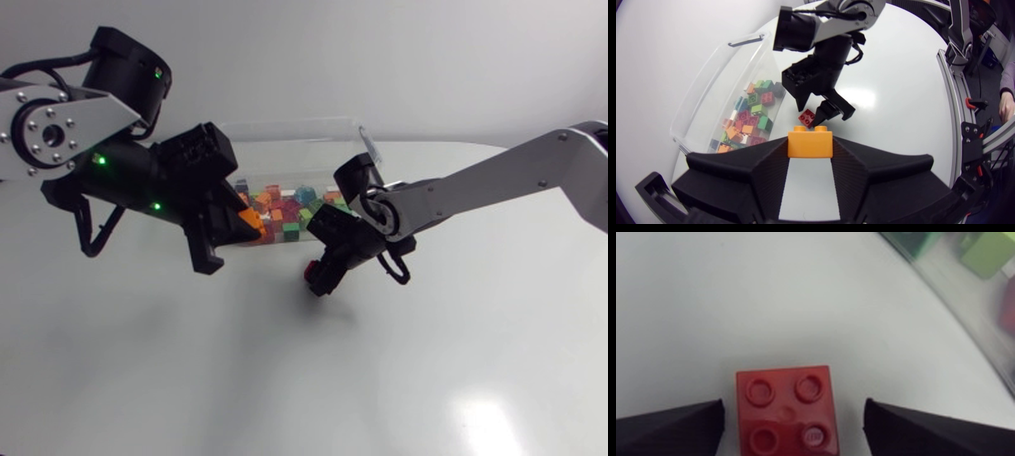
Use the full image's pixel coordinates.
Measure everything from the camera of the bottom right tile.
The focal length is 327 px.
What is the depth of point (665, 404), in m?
0.117
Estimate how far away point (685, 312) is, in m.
0.132
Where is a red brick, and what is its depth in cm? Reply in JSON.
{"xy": [787, 416], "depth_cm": 10.1}
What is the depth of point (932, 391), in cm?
12.8
